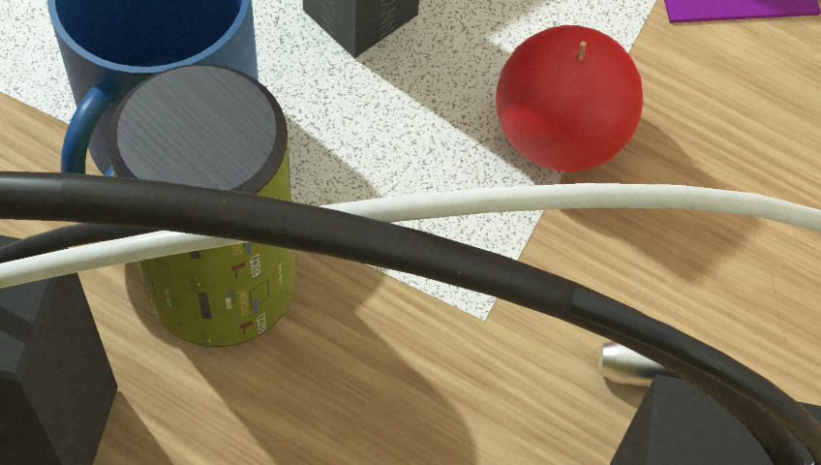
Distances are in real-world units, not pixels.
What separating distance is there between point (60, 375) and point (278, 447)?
0.370 feet

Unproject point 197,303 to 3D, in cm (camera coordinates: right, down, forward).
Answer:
(-8.6, 2.9, 54.3)

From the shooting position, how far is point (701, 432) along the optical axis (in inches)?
18.55

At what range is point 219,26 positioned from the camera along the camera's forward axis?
62.2 cm

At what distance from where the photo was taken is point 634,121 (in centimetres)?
60.5

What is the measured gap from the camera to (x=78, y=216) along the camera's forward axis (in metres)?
0.251

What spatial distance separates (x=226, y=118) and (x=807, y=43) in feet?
1.091

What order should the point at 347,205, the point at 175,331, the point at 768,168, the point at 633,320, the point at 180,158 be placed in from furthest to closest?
the point at 768,168
the point at 175,331
the point at 180,158
the point at 633,320
the point at 347,205

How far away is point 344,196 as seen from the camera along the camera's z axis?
62.4cm

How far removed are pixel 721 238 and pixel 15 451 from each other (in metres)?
0.326

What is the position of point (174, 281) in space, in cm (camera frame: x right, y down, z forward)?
(-9.3, 1.9, 53.1)

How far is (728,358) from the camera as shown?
30.4cm

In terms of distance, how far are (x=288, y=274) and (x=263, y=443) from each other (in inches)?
2.81

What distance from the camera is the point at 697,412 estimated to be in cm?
47.5

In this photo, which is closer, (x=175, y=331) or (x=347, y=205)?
(x=347, y=205)

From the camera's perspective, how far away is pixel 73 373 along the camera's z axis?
49.9cm

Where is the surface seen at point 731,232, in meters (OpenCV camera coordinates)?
(0.149, 0.000, 0.625)

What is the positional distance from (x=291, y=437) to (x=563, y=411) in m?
0.117

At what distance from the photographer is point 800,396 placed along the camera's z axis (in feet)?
1.920

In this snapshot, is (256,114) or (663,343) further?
(256,114)

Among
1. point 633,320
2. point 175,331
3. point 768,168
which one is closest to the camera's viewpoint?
point 633,320

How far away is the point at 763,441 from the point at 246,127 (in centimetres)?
21.6
